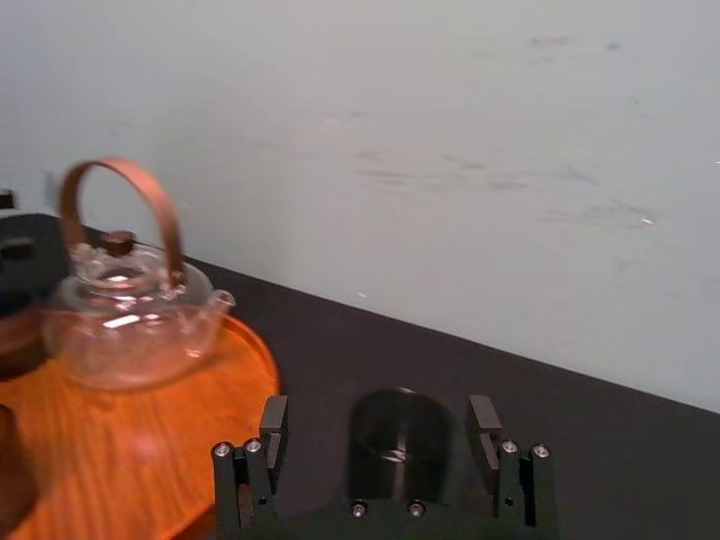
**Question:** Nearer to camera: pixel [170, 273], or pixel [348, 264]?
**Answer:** Of the two, pixel [170, 273] and pixel [348, 264], the one nearest the camera is pixel [170, 273].

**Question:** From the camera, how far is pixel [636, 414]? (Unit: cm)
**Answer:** Pixel [636, 414] lies at roughly 37.9 centimetres from the camera.

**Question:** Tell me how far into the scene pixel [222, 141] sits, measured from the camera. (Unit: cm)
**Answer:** Pixel [222, 141] sits 56.6 centimetres from the camera.

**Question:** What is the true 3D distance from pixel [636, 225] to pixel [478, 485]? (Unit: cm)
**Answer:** The Euclidean distance from pixel [636, 225] to pixel [478, 485] measures 25.2 centimetres.

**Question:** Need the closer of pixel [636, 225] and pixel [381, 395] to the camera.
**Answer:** Between pixel [636, 225] and pixel [381, 395], the one that comes first in depth is pixel [381, 395].

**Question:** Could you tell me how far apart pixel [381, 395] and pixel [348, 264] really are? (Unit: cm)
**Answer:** From pixel [381, 395] to pixel [348, 264] it is 24.5 centimetres.

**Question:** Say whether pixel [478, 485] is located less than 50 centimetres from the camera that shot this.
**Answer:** Yes.

